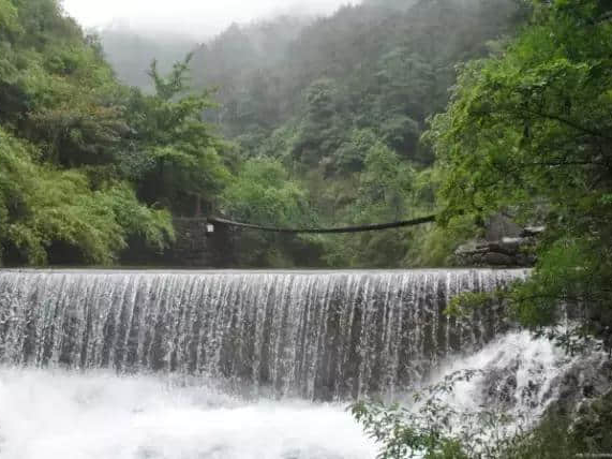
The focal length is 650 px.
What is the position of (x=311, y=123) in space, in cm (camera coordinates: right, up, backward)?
(29, 573, -3548)

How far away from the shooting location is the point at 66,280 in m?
11.1

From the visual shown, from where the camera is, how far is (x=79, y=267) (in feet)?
44.1

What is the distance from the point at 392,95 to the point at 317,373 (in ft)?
86.7

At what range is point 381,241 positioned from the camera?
2011 centimetres

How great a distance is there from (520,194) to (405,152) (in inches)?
1138

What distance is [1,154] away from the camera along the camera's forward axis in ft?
40.1

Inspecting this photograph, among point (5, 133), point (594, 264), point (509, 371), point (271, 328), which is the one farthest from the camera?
point (5, 133)

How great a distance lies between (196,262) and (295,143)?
17.7m

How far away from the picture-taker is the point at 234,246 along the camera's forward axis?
68.2 ft

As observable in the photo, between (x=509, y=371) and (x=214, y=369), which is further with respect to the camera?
(x=214, y=369)

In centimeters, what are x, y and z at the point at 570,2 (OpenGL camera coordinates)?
(128, 110, -319)

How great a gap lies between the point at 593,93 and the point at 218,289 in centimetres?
823

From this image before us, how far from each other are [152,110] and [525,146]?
688 inches

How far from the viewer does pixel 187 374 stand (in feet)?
35.0

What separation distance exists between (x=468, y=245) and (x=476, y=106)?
10.3 m

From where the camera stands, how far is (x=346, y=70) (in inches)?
1673

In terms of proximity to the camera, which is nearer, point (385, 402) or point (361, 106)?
point (385, 402)

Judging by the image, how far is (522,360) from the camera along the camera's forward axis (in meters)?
8.25

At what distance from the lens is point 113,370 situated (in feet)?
35.6

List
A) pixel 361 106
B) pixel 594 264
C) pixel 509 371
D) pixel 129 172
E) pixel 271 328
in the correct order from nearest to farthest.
1. pixel 594 264
2. pixel 509 371
3. pixel 271 328
4. pixel 129 172
5. pixel 361 106

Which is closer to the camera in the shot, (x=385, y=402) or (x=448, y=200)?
(x=448, y=200)

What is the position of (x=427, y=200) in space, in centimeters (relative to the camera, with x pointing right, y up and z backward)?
(403, 98, -2187)
